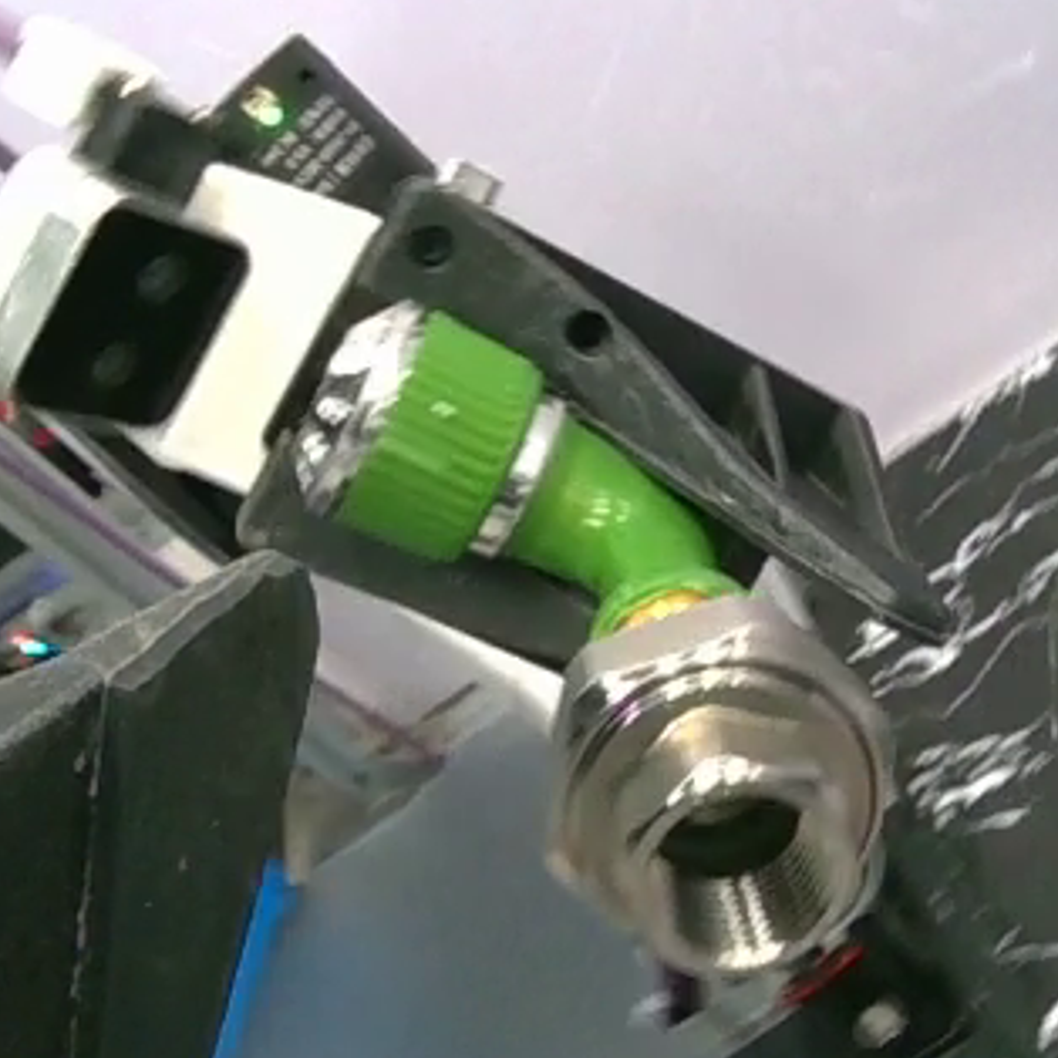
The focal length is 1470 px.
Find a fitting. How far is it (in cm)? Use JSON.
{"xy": [722, 739], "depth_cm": 15.9}
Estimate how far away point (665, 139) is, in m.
0.813
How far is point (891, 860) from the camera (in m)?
0.680
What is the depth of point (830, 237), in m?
0.868
